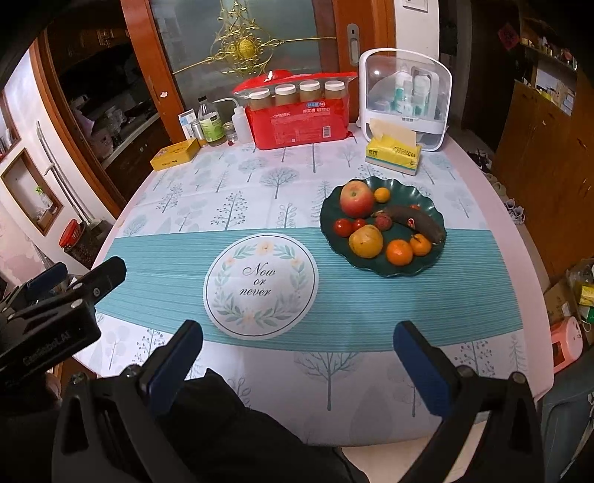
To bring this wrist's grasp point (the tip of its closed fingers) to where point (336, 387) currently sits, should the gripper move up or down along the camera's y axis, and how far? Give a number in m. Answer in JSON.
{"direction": "down", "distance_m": 0.141}

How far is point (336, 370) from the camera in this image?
0.915 ft

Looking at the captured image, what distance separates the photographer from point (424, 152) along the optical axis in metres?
0.548

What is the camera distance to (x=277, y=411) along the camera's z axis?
25.5 centimetres

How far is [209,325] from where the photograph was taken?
1.115 ft

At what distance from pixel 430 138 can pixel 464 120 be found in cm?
274.1

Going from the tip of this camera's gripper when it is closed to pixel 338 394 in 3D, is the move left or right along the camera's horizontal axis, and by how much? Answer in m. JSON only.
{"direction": "right", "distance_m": 0.053}

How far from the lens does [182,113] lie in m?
0.680

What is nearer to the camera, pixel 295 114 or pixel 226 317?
pixel 226 317

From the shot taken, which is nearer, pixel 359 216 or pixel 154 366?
pixel 154 366

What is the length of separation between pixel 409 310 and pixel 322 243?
189 millimetres

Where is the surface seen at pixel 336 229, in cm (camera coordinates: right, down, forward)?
(6.7, -4.5, 38.4)

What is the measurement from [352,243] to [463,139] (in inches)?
109.15

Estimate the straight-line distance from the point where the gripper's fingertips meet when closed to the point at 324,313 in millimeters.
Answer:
210

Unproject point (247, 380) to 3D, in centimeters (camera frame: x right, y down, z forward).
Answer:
(-7.3, 17.8, 28.4)

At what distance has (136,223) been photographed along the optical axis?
0.533 m

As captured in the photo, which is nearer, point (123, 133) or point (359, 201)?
point (359, 201)

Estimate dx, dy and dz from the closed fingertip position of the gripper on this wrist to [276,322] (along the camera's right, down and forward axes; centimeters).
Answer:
(-3.3, 6.4, 20.2)

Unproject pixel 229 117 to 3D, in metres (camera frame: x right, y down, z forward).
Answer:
(-0.244, -0.494, 0.678)

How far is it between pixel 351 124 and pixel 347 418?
812 mm

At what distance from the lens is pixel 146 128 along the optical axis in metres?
1.320

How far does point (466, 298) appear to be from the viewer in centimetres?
30.0

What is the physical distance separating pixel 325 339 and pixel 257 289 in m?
0.138

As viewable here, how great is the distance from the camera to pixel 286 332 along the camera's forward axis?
0.321 m

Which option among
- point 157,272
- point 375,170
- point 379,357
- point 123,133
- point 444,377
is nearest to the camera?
point 444,377

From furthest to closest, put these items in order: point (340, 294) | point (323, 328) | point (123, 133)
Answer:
1. point (123, 133)
2. point (340, 294)
3. point (323, 328)

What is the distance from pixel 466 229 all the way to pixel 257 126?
0.581 m
